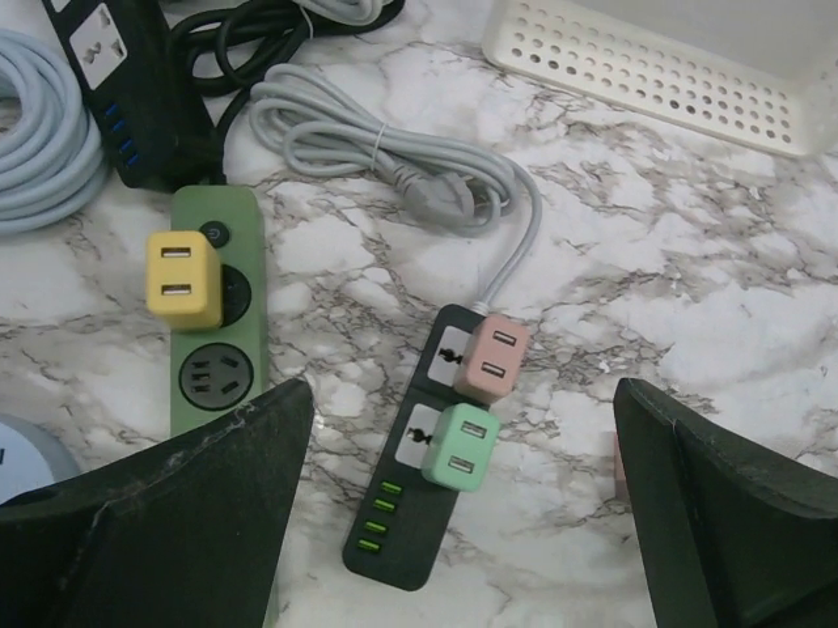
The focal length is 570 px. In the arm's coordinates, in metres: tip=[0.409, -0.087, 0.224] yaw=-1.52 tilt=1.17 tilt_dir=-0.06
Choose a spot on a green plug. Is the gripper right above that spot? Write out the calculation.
Green plug: at (462, 438)
Spot straight below the gripper: (395, 443)
Gap right in the image ≈ 0.028 m
Gap up in the image ≈ -0.001 m
Image right, in the arm's axes = (cos(yaw), sin(yaw)) = (cos(-1.52), sin(-1.52)) = (0.051, -0.999)
Image up, in the arm's axes = (-sin(yaw), cos(yaw)) = (0.999, 0.051)
Move = gap right · image right + gap up · image up = 0.028 · (0.051, -0.999) + (-0.001) · (0.999, 0.051) = (0.000, -0.028) m
New position = tip + move = (0.409, -0.087) + (0.000, -0.028) = (0.409, -0.115) m
Length of the move = √(0.000² + (-0.028)²) = 0.028 m
Lined up (within 0.02 m)? 0.028 ≥ 0.02, so no
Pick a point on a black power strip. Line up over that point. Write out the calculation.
Black power strip: at (389, 552)
Spot straight below the gripper: (395, 443)
Gap right in the image ≈ -0.001 m
Gap up in the image ≈ -0.057 m
Image right, in the arm's axes = (cos(yaw), sin(yaw)) = (cos(-1.52), sin(-1.52)) = (0.051, -0.999)
Image up, in the arm's axes = (-sin(yaw), cos(yaw)) = (0.999, 0.051)
Move = gap right · image right + gap up · image up = -0.001 · (0.051, -0.999) + (-0.057) · (0.999, 0.051) = (-0.057, -0.002) m
New position = tip + move = (0.409, -0.087) + (-0.057, -0.002) = (0.352, -0.089) m
Length of the move = √((-0.057)² + (-0.002)²) = 0.057 m
Lined up to begin with (within 0.02 m)? 0.057 ≥ 0.02, so no
